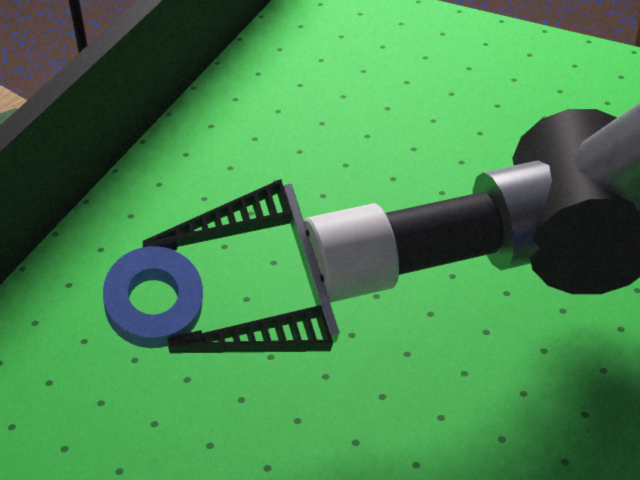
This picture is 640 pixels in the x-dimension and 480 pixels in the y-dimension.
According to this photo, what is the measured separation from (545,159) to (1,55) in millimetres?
2036

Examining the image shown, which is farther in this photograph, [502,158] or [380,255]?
[502,158]

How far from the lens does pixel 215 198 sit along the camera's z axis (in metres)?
1.040

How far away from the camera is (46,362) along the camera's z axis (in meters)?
0.908

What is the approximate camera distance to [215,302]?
37.36 inches

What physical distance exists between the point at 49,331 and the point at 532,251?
36.9 cm

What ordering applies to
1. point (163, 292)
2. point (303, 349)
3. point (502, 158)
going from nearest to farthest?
point (303, 349), point (163, 292), point (502, 158)

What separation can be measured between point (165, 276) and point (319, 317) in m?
0.103

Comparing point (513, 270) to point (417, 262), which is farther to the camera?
point (513, 270)

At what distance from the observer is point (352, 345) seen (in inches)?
35.92

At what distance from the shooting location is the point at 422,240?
807 millimetres

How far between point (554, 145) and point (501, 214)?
0.215 ft

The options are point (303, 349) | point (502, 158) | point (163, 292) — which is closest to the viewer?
point (303, 349)

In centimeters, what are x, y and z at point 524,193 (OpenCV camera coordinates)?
(13.6, -3.1, 81.5)

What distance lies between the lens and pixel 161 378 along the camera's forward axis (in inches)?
35.17

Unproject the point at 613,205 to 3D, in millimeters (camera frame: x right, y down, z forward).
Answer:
(190, -22, 796)

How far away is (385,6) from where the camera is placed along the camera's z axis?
1.255 meters

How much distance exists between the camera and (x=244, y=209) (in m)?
0.816

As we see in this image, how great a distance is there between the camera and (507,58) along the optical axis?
1.181 metres

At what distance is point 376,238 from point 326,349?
3.09 inches

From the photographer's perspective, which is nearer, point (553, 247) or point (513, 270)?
point (553, 247)

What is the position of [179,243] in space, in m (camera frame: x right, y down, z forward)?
(-0.093, 0.002, 0.809)

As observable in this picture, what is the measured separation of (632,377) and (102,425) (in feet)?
1.245
